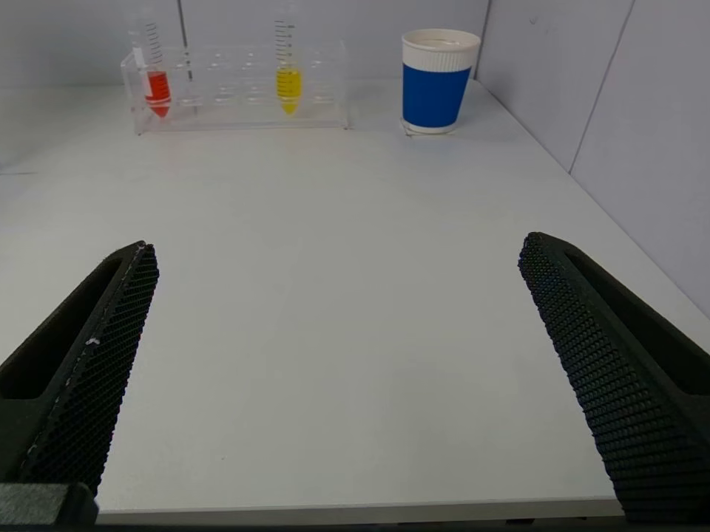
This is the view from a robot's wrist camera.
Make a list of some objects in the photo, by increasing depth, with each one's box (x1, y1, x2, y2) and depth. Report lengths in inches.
1. blue and white paper cup: [402, 29, 481, 134]; 18.4 in
2. test tube: [274, 0, 302, 115]; 20.1 in
3. test tube: [129, 6, 171, 118]; 22.6 in
4. clear test tube rack: [121, 42, 349, 134]; 23.6 in

